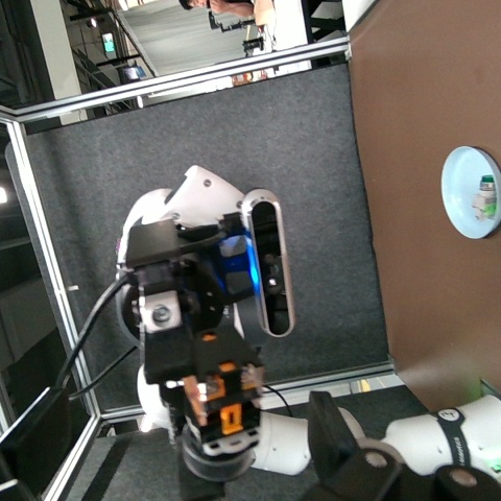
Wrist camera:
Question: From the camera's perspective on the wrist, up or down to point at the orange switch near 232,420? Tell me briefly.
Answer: Down, as the camera sees it.

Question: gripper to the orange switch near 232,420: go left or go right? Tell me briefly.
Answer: Right, judging by the image.

